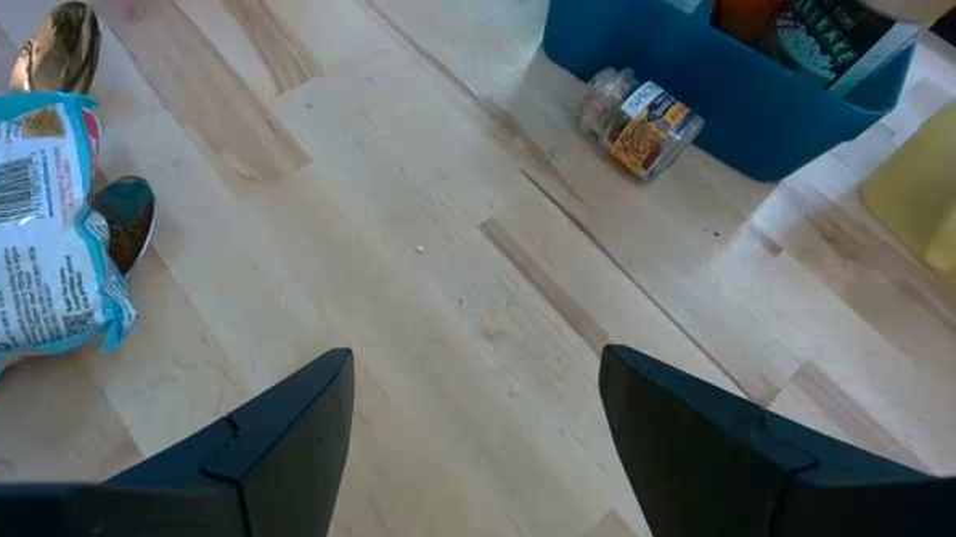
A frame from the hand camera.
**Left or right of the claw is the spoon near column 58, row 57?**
left

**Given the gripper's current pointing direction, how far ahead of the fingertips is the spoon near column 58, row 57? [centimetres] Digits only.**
18.0

